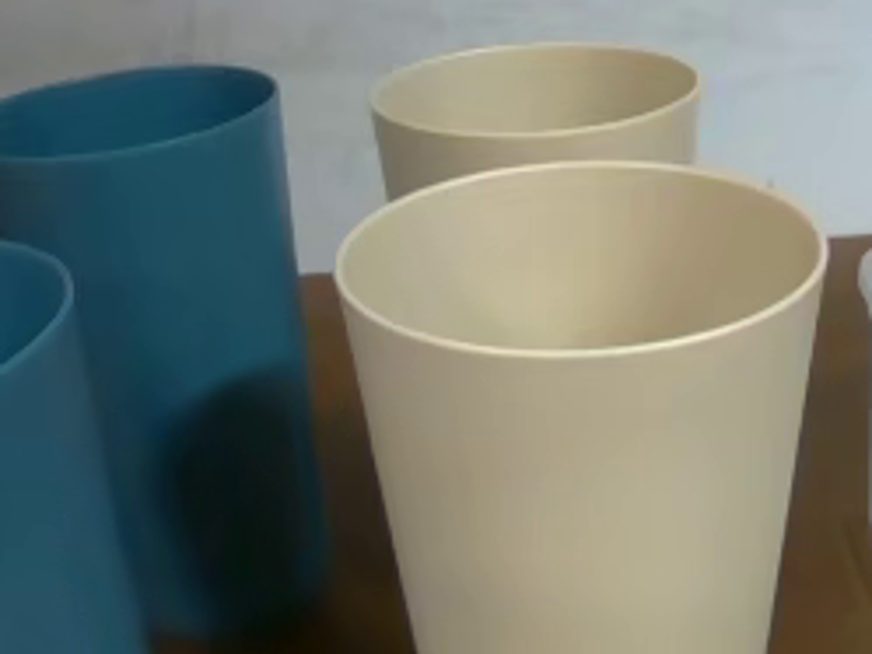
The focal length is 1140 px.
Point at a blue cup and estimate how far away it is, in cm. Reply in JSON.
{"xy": [127, 166], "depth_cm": 28.2}
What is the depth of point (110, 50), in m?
0.57
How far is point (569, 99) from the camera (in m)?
0.34
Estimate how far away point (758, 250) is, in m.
0.23
